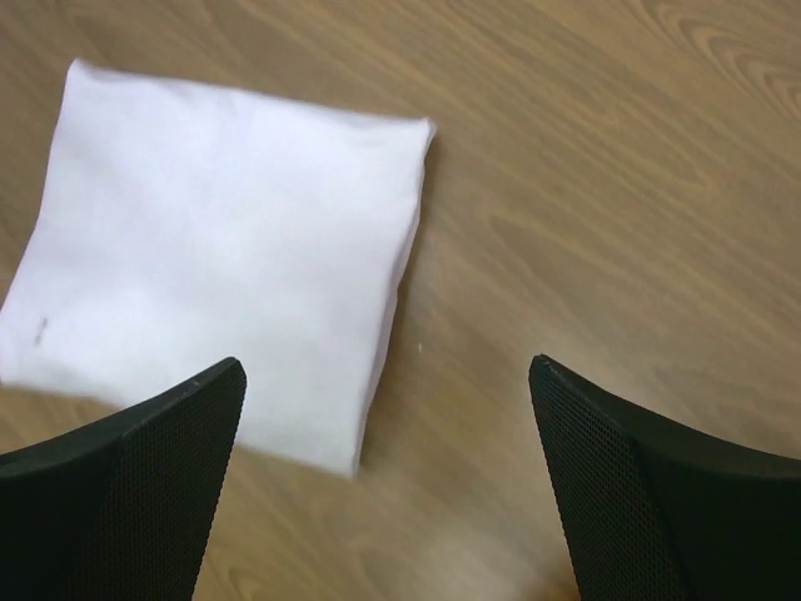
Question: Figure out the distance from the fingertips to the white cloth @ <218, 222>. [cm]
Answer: around 22 centimeters

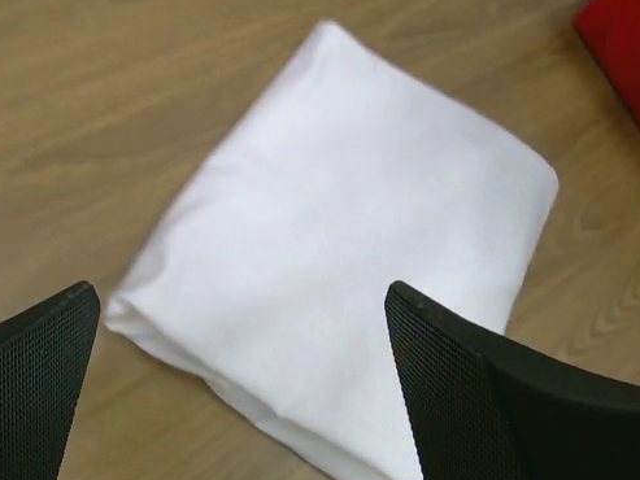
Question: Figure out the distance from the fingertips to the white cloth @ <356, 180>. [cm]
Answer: around 21 centimeters

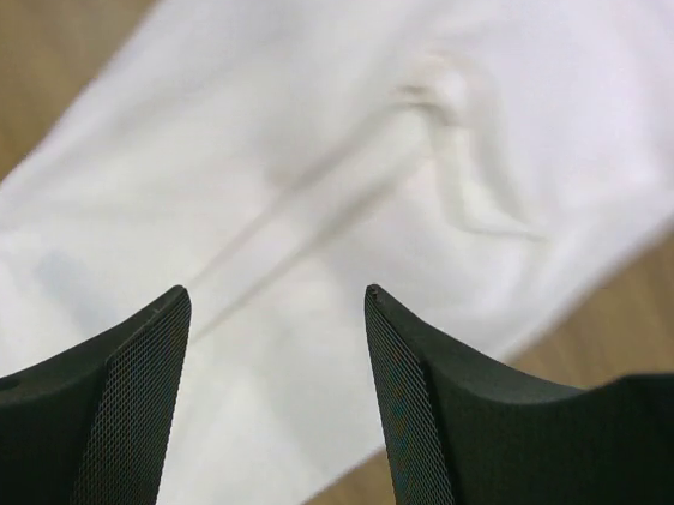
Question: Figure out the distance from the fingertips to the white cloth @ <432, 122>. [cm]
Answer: around 12 centimeters

